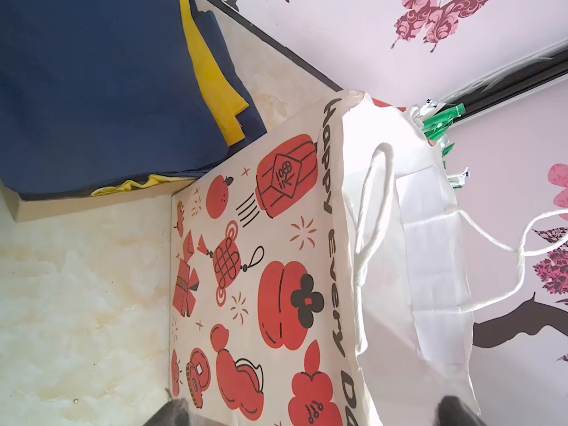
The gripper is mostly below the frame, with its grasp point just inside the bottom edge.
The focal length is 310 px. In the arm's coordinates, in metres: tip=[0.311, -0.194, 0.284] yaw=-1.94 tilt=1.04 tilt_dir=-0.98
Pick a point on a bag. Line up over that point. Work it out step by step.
Bag: at (322, 351)
Going straight down, the gripper lands at: (92, 375)
Offset right in the picture ≈ 0.061 m
Offset up in the picture ≈ 0.018 m
Picture right, in the arm's axes = (cos(yaw), sin(yaw)) = (cos(-1.94), sin(-1.94)) = (-0.361, -0.933)
Picture up, in the arm's axes = (-sin(yaw), cos(yaw)) = (0.933, -0.361)
Move = offset right × picture right + offset up × picture up = 0.061 × (-0.361, -0.933) + 0.018 × (0.933, -0.361) = (-0.005, -0.063) m
New position = tip + move = (0.311, -0.194) + (-0.005, -0.063) = (0.306, -0.257) m
Distance to move = √((-0.005)² + (-0.063)²) = 0.063 m
Lined up before moving (within 0.02 m)? 0.063 ≥ 0.02, so no
